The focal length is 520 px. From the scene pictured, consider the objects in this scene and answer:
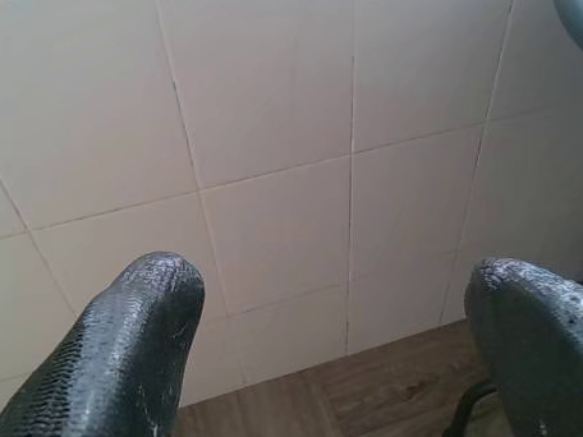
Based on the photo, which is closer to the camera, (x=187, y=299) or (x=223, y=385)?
(x=187, y=299)

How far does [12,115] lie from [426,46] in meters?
0.434

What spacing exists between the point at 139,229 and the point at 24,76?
0.220m

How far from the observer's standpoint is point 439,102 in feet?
2.081

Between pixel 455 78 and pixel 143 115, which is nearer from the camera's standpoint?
pixel 143 115

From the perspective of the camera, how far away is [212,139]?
1.890 feet

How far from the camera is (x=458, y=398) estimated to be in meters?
0.887

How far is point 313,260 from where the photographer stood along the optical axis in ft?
2.512

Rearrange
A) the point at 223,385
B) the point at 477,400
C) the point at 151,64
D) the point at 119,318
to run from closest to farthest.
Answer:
the point at 119,318 < the point at 151,64 < the point at 477,400 < the point at 223,385

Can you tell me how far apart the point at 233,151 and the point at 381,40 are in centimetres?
20.4

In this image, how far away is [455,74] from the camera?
611 mm

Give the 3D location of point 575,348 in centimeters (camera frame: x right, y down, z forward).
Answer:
(3.8, 1.7, 6.7)

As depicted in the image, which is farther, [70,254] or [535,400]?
[70,254]

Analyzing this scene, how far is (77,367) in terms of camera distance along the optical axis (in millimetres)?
63

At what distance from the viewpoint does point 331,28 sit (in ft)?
1.734

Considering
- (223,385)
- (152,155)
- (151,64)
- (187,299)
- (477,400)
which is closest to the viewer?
(187,299)

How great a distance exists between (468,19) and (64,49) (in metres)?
0.418

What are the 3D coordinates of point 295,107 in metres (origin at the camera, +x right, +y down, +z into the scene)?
(0.005, -0.123, 0.578)

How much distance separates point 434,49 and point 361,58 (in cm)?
8.9

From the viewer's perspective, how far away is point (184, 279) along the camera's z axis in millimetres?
93

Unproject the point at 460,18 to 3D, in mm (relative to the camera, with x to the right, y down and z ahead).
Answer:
(186, -220, 564)

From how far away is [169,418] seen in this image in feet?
0.264

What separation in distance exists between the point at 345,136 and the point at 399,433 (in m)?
0.522
